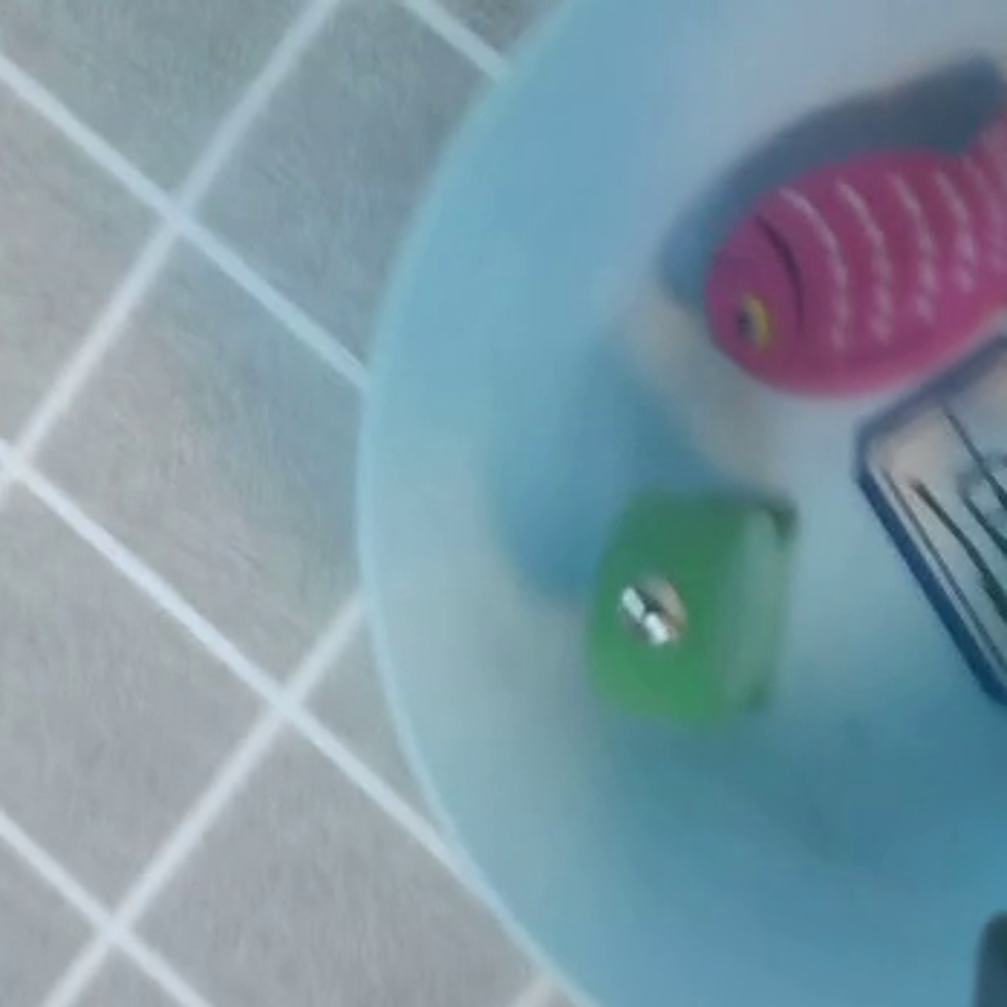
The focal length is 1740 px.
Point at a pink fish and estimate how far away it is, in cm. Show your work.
Position in the image: (878, 261)
Endpoints: (853, 159), (926, 372)
Span in pixels = √((926 - 853)² + (372 - 159)²) = 225 px
Actual span ≈ 2.5 cm
Depth = focal length · actual span / span in pixels = 1740 · 2.5 / 225 = 19.3 cm
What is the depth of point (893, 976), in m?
0.191
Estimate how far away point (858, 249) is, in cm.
19.4
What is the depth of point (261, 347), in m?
0.224
